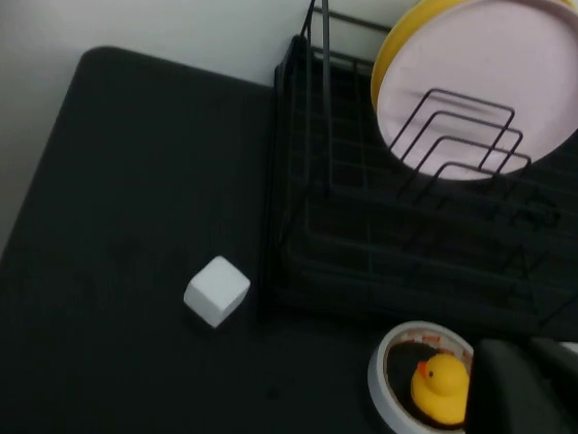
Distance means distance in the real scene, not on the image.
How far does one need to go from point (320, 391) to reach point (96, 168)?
0.275 m

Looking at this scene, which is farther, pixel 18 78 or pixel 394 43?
pixel 18 78

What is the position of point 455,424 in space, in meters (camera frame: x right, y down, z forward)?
(0.122, 0.152, 0.462)

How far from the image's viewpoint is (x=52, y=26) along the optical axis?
714 mm

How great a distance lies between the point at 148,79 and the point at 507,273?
16.11 inches

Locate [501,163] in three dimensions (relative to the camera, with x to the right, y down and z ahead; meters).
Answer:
(0.211, -0.053, 0.629)

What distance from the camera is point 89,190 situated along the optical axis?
0.536 m

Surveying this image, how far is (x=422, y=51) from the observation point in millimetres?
579

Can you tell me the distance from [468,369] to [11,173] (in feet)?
2.275

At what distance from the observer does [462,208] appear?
0.641 metres

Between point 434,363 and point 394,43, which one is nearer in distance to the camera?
point 434,363

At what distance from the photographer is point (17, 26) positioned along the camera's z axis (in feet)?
2.344

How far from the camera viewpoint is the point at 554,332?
551 millimetres

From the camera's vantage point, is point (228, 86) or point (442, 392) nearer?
point (442, 392)

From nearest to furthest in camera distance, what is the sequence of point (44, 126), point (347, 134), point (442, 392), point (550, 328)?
point (442, 392) → point (550, 328) → point (347, 134) → point (44, 126)

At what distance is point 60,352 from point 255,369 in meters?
0.140

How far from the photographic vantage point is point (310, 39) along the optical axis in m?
0.676

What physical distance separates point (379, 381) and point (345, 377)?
1.24 inches

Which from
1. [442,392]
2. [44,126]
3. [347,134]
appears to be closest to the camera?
[442,392]

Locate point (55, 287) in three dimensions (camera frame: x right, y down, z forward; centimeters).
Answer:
(-17.5, 5.3, 46.5)

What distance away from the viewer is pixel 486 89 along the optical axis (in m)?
0.604

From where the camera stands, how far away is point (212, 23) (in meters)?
0.708

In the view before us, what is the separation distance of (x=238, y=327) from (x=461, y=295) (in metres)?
0.204
